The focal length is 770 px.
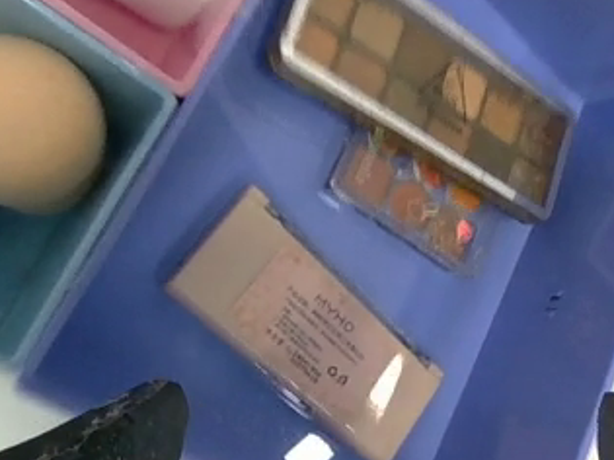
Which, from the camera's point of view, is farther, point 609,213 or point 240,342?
point 609,213

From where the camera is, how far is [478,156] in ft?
0.962

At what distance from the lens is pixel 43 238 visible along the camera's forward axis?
23.8 centimetres

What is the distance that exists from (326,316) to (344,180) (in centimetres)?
5.0

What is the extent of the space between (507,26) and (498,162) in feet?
0.235

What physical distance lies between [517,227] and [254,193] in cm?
12.6

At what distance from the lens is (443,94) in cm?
28.8

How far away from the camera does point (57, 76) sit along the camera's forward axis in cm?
18.6

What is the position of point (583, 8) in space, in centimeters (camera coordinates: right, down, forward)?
(11.0, -8.8, 30.3)

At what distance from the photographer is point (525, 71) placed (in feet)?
1.106

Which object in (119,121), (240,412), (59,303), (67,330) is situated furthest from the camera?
(240,412)

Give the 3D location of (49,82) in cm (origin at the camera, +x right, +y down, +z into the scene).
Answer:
(-5.6, -3.2, 18.5)

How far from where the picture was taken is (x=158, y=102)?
192 mm

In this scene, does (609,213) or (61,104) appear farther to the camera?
(609,213)

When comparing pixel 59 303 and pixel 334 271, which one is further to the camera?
pixel 334 271

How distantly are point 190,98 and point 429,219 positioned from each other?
129mm

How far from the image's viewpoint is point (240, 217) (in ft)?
0.847

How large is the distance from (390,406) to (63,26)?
0.542 ft

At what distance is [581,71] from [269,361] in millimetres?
192

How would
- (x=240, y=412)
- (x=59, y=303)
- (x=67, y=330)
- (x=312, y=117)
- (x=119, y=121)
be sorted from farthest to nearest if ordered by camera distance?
(x=312, y=117), (x=240, y=412), (x=67, y=330), (x=119, y=121), (x=59, y=303)

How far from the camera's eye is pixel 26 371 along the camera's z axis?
170 millimetres

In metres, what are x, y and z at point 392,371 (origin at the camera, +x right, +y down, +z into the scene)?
(0.032, 0.052, 0.278)

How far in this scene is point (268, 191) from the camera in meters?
0.275
